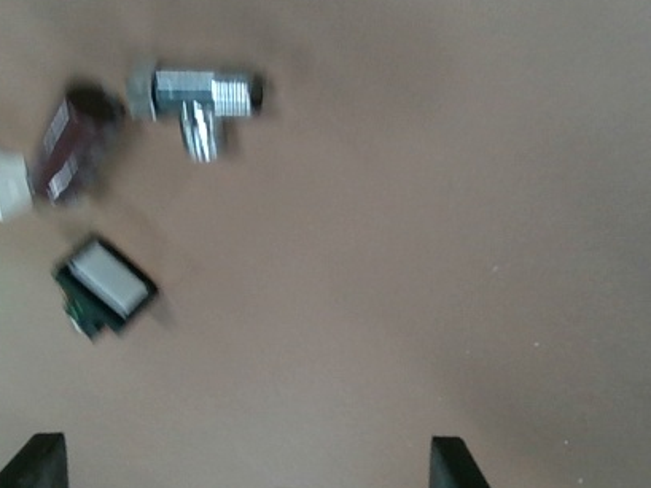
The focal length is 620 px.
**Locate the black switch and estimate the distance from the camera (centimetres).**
(109, 286), 32.8 centimetres

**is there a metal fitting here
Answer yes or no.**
Yes.

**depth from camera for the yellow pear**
I can't see the yellow pear here.

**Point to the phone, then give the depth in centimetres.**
I don't see any phone in this image.

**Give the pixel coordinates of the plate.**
I don't see the plate anywhere in the frame.

